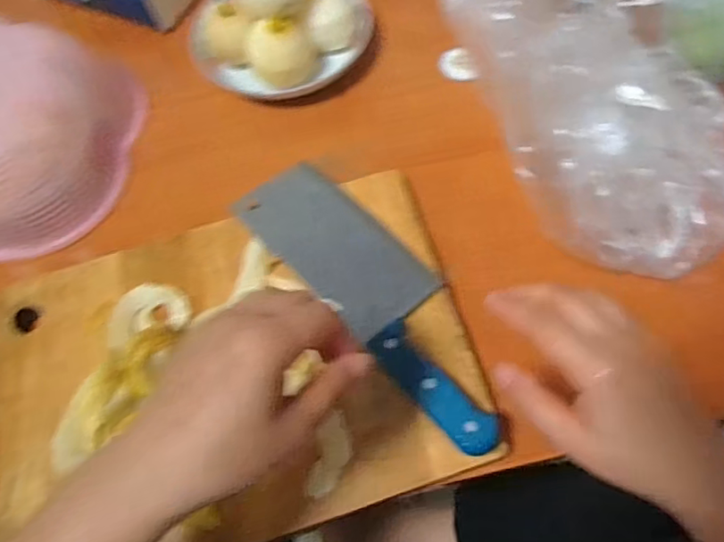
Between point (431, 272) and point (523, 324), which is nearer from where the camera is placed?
point (523, 324)

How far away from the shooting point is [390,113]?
21.09 inches

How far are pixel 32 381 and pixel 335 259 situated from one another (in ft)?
0.778

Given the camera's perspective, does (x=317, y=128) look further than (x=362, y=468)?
Yes

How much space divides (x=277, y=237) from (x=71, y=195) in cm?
19.5

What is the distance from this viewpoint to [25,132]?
1.712ft

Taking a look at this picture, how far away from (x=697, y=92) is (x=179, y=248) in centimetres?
43.0

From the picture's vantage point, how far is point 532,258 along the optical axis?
458mm

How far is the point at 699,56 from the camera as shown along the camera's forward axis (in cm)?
43.2

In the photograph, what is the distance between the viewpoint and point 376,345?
395 millimetres

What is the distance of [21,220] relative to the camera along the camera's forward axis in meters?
0.491

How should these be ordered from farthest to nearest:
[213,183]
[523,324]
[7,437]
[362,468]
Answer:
1. [213,183]
2. [7,437]
3. [362,468]
4. [523,324]

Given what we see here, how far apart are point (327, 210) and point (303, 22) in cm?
18.8

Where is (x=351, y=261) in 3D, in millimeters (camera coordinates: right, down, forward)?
(-7, -7, 447)

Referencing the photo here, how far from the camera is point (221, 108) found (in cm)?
52.8

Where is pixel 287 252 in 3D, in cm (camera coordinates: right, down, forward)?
(-5.8, -1.4, 45.5)

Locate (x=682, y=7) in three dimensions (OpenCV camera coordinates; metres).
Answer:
(0.253, -0.207, 0.416)

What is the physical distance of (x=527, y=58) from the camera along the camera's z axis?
0.355 meters

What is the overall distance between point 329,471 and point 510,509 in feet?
1.191

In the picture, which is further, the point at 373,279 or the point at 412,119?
the point at 412,119

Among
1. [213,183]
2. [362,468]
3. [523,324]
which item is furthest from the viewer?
[213,183]

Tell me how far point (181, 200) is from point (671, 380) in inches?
15.74

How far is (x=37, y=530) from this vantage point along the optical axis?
231 mm
